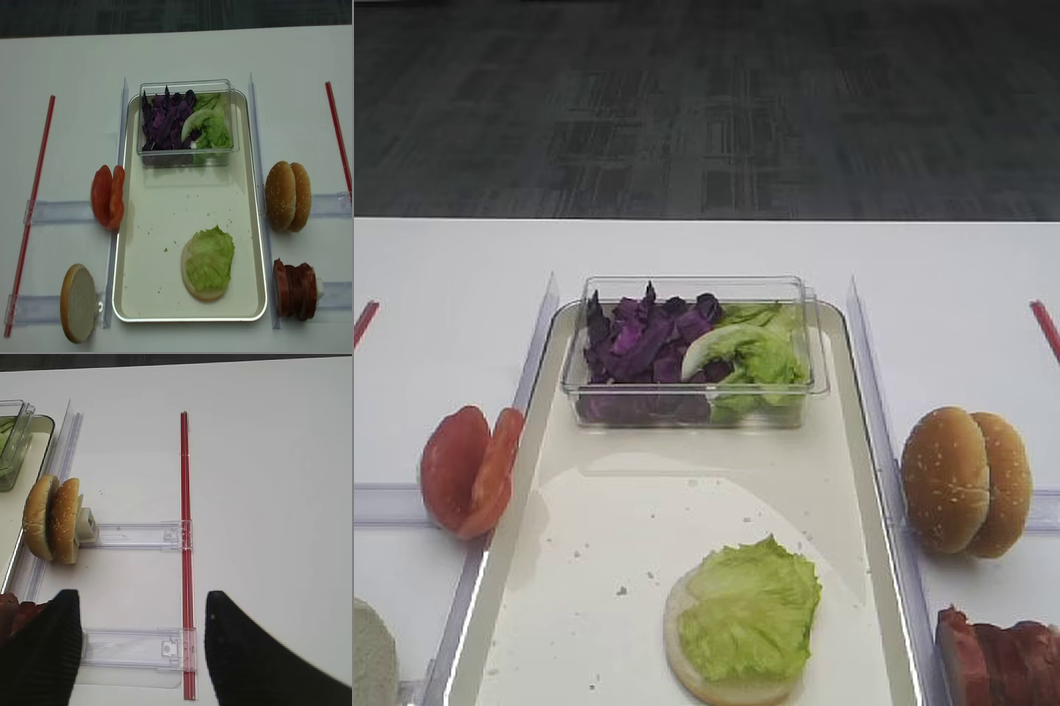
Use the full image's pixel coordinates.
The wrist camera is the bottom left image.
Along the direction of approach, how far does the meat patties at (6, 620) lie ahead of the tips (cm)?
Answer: The meat patties at (6, 620): 15.2 cm.
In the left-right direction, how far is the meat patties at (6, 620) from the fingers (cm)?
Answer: Maybe 11.4 cm left.
